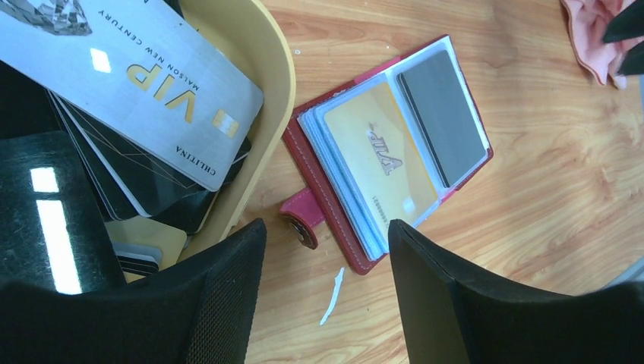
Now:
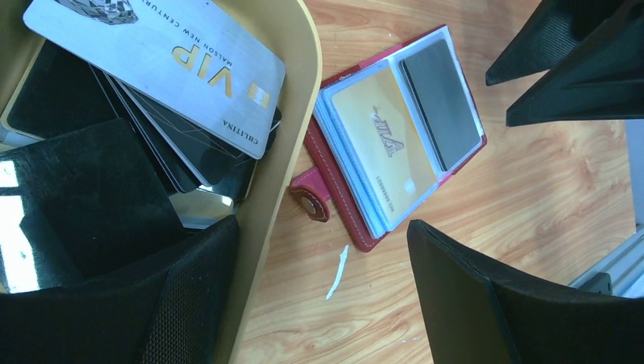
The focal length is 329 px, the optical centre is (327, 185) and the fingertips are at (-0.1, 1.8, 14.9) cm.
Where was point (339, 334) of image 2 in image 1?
[333, 362]
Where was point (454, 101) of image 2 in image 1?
[457, 113]
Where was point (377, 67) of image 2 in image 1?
[374, 82]
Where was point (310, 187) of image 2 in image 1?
[295, 213]
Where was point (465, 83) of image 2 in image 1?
[469, 95]
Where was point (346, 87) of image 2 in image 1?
[340, 104]
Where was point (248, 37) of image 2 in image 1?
[224, 62]
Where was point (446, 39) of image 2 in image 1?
[447, 50]
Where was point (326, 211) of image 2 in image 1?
[313, 238]
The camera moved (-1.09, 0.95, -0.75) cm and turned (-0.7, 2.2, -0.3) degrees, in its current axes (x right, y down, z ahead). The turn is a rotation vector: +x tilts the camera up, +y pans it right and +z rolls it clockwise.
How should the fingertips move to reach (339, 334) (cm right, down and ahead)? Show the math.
In image 1: (333, 362)
Lens distortion: small
With the camera's turn undone = (333, 362) rotated by (0.7, -2.2, 0.3) degrees = (319, 357)
Shift in y = 357 - 334 = 23 px
Pixels from centre = 357 - 185 = 172 px
Depth = (focal length * move down - pixels from centre * move ahead) / shift = (329 * 0.95 - 172 * (-0.75)) / 23 = (312.55 - (-129)) / 23 = 441.55 / 23 = 19.2 cm
Right of the camera = (x - centre x) * depth / focal length = (339 - 327) * 19.2 / 329 = 0.7 cm
Down from the camera = (y - centre y) * depth / focal length = (334 - 185) * 19.2 / 329 = 8.7 cm
From the fingertips = (right, down, depth) - fingertips = (0.7, 8.7, 19.2) - (-0.1, 1.8, 14.9) = (0.8, 6.9, 4.3) cm
Between the fingers? no
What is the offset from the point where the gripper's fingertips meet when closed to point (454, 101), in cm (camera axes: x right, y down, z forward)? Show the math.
In image 1: (457, 113)
Lens distortion: small
With the camera's turn undone = (457, 113) rotated by (0.7, -2.2, 0.3) degrees = (443, 110)
Shift in x = 443 - 454 = -11 px
Pixels from centre = 443 - 327 = 116 px
Depth = (focal length * move right - pixels from centre * move ahead) / shift = (329 * (-1.09) - 116 * (-0.75)) / (-11) = (-358.61 - (-87)) / (-11) = -271.61 / (-11) = 24.7 cm
Right of the camera = (x - centre x) * depth / focal length = (454 - 327) * 24.7 / 329 = 9.5 cm
Down from the camera = (y - centre y) * depth / focal length = (101 - 185) * 24.7 / 329 = -6.3 cm
From the fingertips = (right, down, depth) - fingertips = (9.5, -6.3, 24.7) - (-0.1, 1.8, 14.9) = (9.6, -8.1, 9.8) cm
Between the fingers? no
